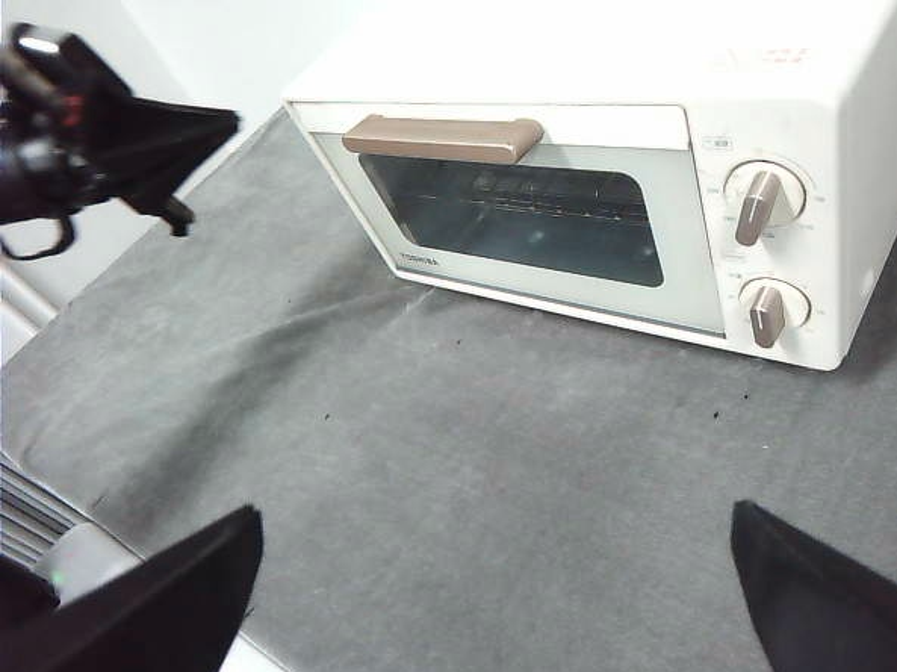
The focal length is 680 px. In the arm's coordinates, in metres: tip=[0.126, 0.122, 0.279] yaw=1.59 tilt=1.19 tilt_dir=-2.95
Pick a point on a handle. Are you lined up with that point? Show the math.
Handle: at (495, 143)
Where the gripper would land, going straight down: below the image
Offset right in the image: about -0.026 m
Offset up in the image: about 0.263 m
Image right, in the arm's axes = (cos(yaw), sin(yaw)) = (cos(1.59), sin(1.59)) = (-0.019, 1.000)
Image up, in the arm's axes = (-sin(yaw), cos(yaw)) = (-1.000, -0.019)
Move = offset right * image right + offset up * image up = -0.026 * (-0.019, 1.000) + 0.263 * (-1.000, -0.019) = (-0.263, -0.031) m
Goal = tip + move = (0.126, 0.122) + (-0.263, -0.031) = (-0.137, 0.091) m
Length of the move = sqrt((-0.263)^2 + (-0.031)^2) = 0.265 m
Lined up (within 0.02 m)? 0.265 >= 0.02, so no
